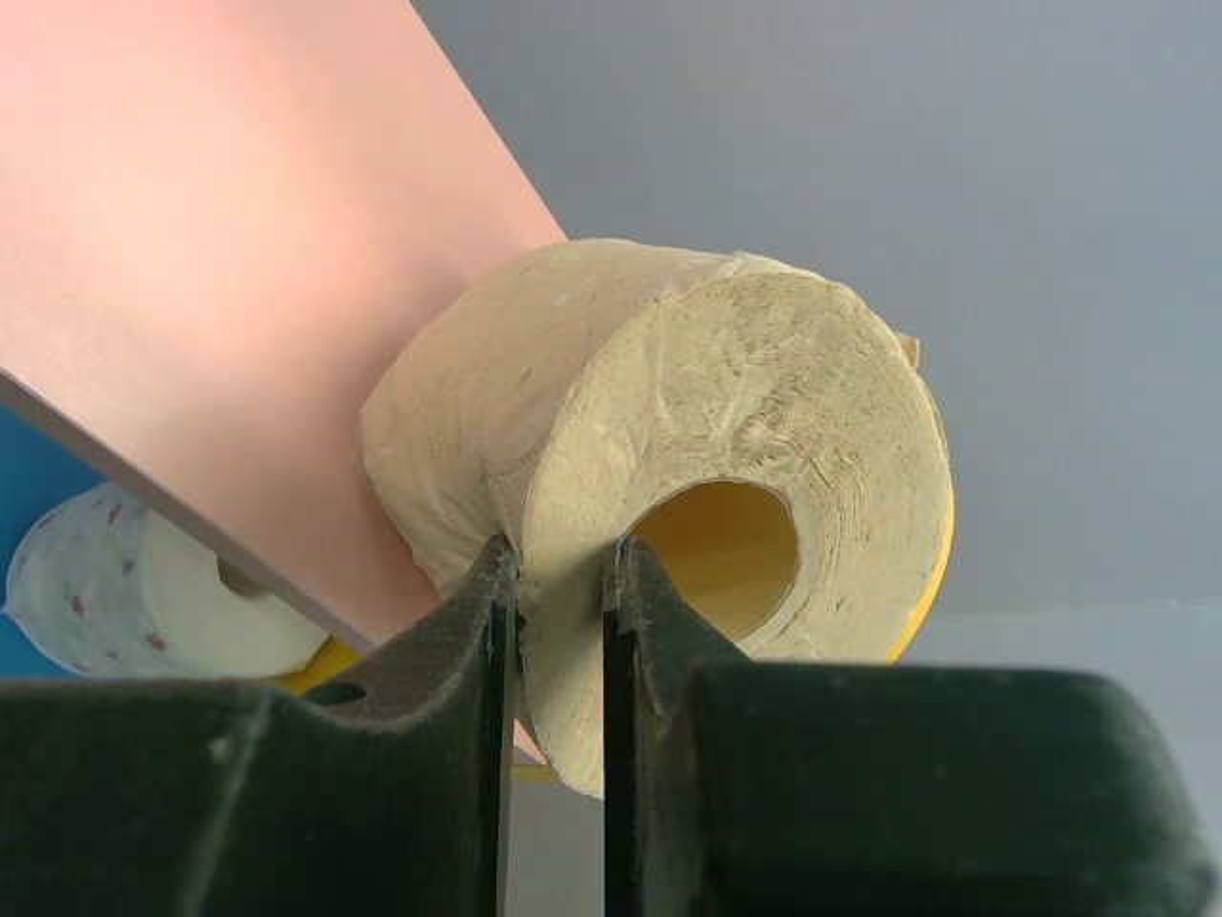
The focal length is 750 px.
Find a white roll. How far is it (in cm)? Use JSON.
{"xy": [117, 593], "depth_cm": 30.5}
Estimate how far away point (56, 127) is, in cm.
15.9
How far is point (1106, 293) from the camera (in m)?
0.433
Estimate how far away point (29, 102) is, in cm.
15.5
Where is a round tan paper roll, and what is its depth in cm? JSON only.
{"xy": [715, 405], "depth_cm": 13.9}
